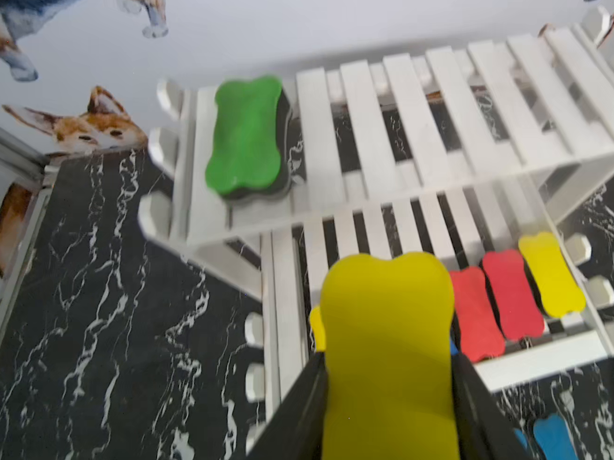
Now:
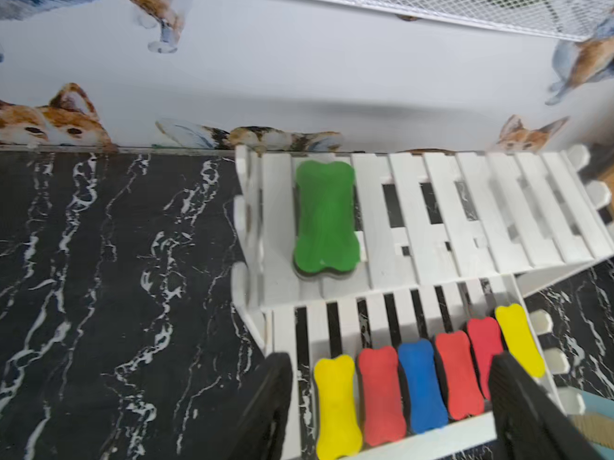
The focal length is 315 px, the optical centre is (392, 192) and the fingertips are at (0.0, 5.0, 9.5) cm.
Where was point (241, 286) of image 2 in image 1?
[159, 220]
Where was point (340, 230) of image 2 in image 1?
[259, 144]
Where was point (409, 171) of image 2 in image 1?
[363, 83]
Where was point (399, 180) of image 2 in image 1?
[350, 94]
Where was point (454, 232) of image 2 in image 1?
[416, 139]
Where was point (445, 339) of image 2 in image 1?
[457, 277]
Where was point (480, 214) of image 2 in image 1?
[453, 115]
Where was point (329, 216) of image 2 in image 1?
[247, 132]
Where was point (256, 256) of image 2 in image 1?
[184, 189]
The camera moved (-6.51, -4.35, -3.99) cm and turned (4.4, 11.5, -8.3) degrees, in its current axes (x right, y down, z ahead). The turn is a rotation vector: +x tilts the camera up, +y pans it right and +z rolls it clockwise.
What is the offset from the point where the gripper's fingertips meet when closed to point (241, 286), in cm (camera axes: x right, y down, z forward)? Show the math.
In image 1: (159, 220)
Lens distortion: small
Without the rotation = (159, 220) rotated by (-4.4, -11.5, 8.3) degrees = (36, 206)
Disparity in x = 36 - 241 = -205 px
Pixels from centre = 36 - 392 = -356 px
Depth = (focal length * move right - pixels from centre * move ahead) / disparity = (315 * (-6.51) - (-356) * (-3.99)) / (-205) = (-2050.65 - 1420.44) / (-205) = -3471.09 / (-205) = 16.9 cm
Right of the camera ~ -8.1 cm
Down from the camera ~ 4.8 cm
Offset = (right, down, depth) - fingertips = (-8.1, 4.8, 16.9) - (0.0, 5.0, 9.5) = (-8.1, -0.2, 7.4) cm
Is that point where the fingertips would close? no
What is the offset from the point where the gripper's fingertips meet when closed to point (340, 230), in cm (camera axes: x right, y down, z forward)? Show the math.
In image 1: (259, 144)
Lens distortion: small
Without the rotation = (259, 144) rotated by (-4.4, -11.5, 8.3) degrees = (187, 139)
Disparity in x = 187 - 340 = -153 px
Pixels from centre = 187 - 392 = -205 px
Depth = (focal length * move right - pixels from centre * move ahead) / disparity = (315 * (-6.51) - (-205) * (-3.99)) / (-153) = (-2050.65 - 817.95) / (-153) = -2868.6 / (-153) = 18.7 cm
Right of the camera ~ -3.1 cm
Down from the camera ~ 2.1 cm
Offset = (right, down, depth) - fingertips = (-3.1, 2.1, 18.7) - (0.0, 5.0, 9.5) = (-3.1, -2.9, 9.2) cm
Is that point where the fingertips would close? no
